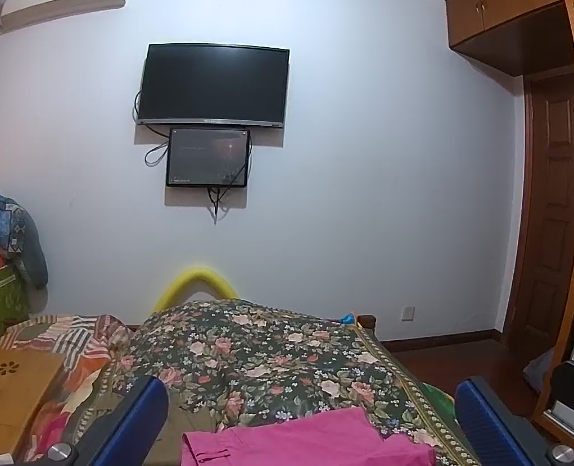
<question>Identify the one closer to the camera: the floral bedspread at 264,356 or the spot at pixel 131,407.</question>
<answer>The spot at pixel 131,407</answer>
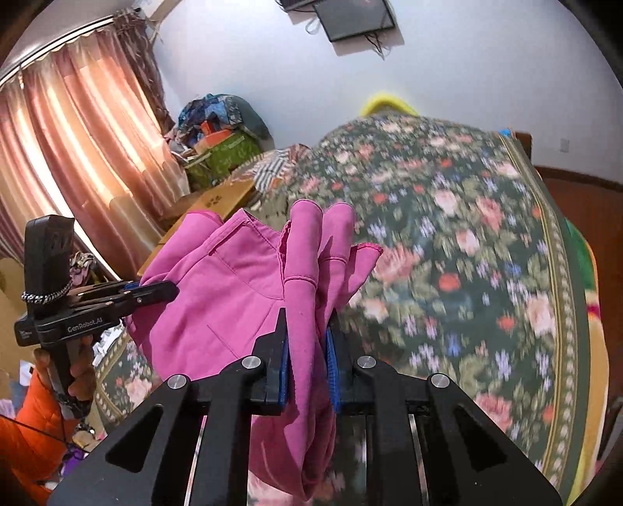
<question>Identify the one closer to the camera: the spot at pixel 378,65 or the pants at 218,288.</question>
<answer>The pants at 218,288</answer>
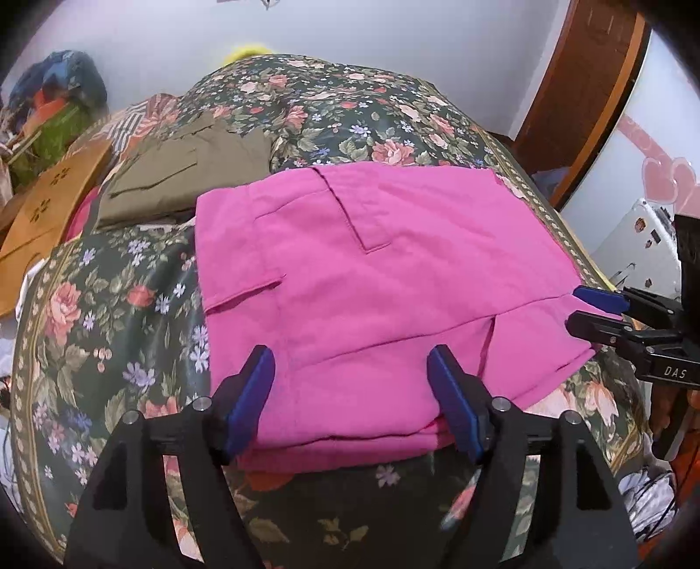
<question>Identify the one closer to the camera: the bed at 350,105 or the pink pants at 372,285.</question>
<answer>The pink pants</answer>
